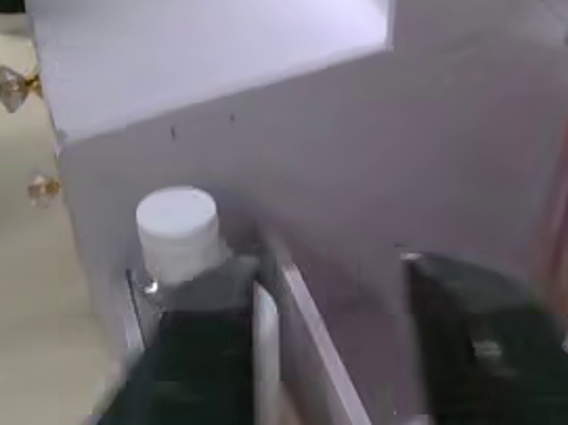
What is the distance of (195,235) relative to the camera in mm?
225

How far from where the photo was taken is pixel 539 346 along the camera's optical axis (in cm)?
7.6

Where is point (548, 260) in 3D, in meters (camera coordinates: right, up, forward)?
(0.095, -0.017, 0.297)

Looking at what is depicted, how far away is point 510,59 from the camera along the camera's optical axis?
0.280 m

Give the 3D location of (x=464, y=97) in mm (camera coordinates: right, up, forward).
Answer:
(62, 40, 283)

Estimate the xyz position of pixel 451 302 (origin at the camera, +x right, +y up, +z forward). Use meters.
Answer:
(0.017, -0.009, 0.083)

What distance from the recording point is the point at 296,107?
263 millimetres

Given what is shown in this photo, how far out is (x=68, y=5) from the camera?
0.998 ft

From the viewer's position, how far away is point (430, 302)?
0.292 feet

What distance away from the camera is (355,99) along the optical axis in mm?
269

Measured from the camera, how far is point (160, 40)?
0.929 feet

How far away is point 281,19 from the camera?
290 millimetres
